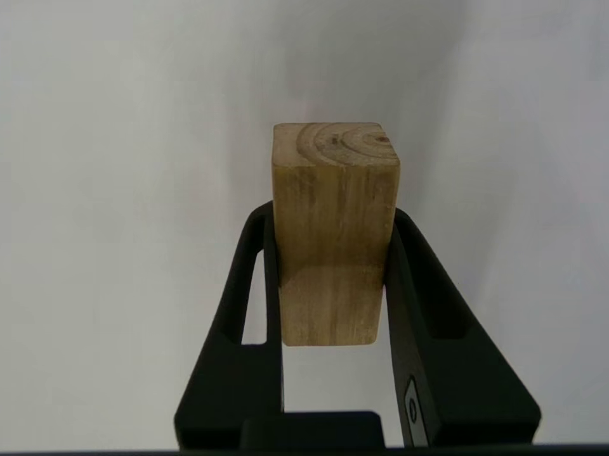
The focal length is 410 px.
* **real distance the surface at [439, 206] to the surface at [582, 348]:** 4 in
* **depth to the surface at [134, 274]:** 7 in
* **depth to the surface at [582, 348]:** 8 in
* **the surface at [171, 307] → the surface at [349, 266] length:** 4 in
* **camera depth of the surface at [565, 402]:** 9 in
* **camera depth of the surface at [171, 307]:** 7 in
